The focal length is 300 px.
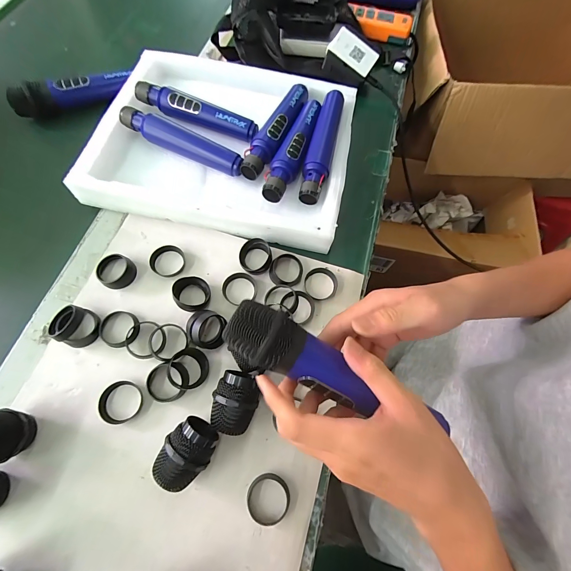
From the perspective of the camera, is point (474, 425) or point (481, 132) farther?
point (481, 132)

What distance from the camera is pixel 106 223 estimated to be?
418 mm

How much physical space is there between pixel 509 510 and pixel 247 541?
9.61 inches

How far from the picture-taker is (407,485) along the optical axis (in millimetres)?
186

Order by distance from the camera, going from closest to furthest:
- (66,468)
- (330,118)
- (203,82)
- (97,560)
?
(97,560) → (66,468) → (330,118) → (203,82)

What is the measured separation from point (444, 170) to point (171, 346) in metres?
0.69

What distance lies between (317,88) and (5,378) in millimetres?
582

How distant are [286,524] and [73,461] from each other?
0.755ft

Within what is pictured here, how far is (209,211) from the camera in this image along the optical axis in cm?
38.5

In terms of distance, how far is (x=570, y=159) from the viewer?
647 millimetres

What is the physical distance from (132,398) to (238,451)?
5.22 inches

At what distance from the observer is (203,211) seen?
385mm

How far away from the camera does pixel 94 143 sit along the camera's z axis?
0.41m

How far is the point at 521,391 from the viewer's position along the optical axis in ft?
0.82

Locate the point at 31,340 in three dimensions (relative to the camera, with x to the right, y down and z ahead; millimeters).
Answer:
(-303, 66, 353)

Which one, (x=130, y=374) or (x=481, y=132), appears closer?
(x=130, y=374)

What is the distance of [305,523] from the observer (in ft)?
0.98

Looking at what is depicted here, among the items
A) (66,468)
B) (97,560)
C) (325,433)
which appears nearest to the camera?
(325,433)

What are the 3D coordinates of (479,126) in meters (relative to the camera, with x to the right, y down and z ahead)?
(0.399, -0.327, 0.606)

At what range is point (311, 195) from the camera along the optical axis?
39.9 centimetres

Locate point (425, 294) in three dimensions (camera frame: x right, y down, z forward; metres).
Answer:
(0.113, 0.007, 0.238)

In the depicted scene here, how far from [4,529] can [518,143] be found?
1.00 m

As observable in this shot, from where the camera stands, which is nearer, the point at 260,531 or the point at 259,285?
the point at 260,531
